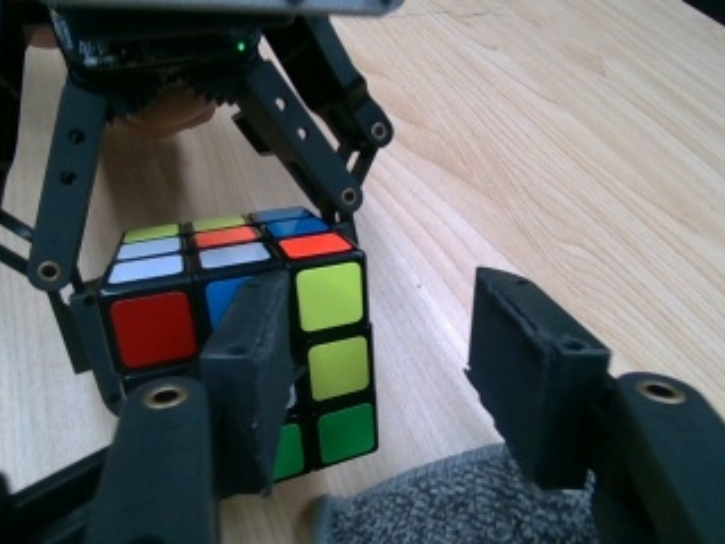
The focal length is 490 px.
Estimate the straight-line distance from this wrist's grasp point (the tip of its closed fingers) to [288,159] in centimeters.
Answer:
5.5

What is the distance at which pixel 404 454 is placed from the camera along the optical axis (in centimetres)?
16.1

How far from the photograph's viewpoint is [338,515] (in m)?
0.138

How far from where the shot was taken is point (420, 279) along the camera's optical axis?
0.207m

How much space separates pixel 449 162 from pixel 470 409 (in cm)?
13.4

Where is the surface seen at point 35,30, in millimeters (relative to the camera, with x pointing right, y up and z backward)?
(-82, 61, -119)

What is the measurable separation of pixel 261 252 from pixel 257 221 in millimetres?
31

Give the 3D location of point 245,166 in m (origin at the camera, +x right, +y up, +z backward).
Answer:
(-0.055, 0.050, -0.230)

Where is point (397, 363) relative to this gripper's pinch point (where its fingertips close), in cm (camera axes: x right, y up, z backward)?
(0.9, -2.7, -6.8)

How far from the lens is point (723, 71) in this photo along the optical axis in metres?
0.379

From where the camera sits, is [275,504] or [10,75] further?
[275,504]

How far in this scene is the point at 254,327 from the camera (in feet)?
0.241

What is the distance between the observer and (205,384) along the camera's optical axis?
67 millimetres

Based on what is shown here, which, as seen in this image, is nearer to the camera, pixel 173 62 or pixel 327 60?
pixel 173 62

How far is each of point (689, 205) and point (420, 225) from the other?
0.513 ft

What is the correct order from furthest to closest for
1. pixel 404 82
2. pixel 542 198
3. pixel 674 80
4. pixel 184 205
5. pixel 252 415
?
1. pixel 674 80
2. pixel 404 82
3. pixel 542 198
4. pixel 184 205
5. pixel 252 415

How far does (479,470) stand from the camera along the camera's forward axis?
5.22 inches

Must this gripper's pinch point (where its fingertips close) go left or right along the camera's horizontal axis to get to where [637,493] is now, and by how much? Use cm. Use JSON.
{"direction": "right", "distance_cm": 3.2}

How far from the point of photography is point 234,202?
21.5 centimetres

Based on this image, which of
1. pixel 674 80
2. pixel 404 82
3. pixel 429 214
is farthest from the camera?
pixel 674 80

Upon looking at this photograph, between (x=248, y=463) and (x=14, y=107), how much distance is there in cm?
10.4

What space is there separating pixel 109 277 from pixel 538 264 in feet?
0.609

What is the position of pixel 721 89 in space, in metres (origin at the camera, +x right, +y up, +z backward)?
(0.255, 0.130, -0.360)

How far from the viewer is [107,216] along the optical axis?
199 millimetres

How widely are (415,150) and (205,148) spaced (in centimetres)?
10.7

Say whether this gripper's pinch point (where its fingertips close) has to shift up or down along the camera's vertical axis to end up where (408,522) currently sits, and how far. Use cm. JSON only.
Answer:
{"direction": "down", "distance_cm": 6.0}

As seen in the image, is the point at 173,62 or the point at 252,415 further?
the point at 173,62
